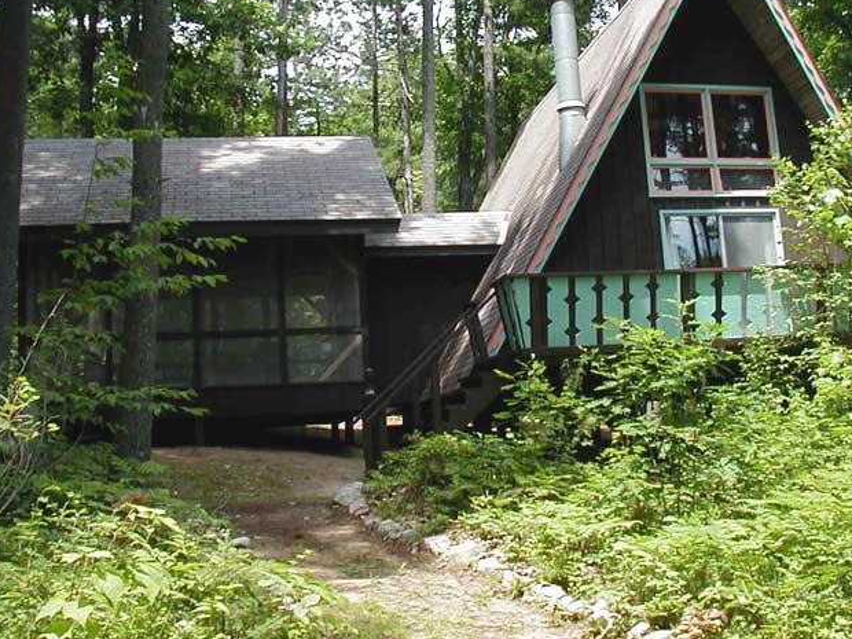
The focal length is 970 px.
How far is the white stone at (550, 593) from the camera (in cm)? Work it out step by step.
Endpoints: (534, 593), (567, 594)
Physical size ≈ 19.9 cm
Size in pixels = √((567 - 534)² + (594 - 593)²) = 33 px
Distance = focal length × physical size / size in pixels = 970 × 19.9 / 33 = 584.9 cm
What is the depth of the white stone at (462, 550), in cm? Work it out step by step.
Endpoints: (450, 546), (485, 553)
Physical size ≈ 26.7 cm
Size in pixels = √((485 - 450)² + (553 - 546)²) = 36 px
Distance = focal length × physical size / size in pixels = 970 × 26.7 / 36 = 719.4 cm
